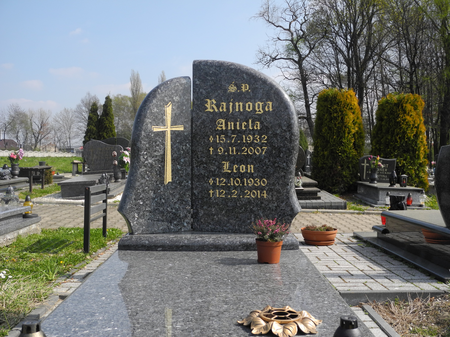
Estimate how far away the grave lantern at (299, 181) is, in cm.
960.0
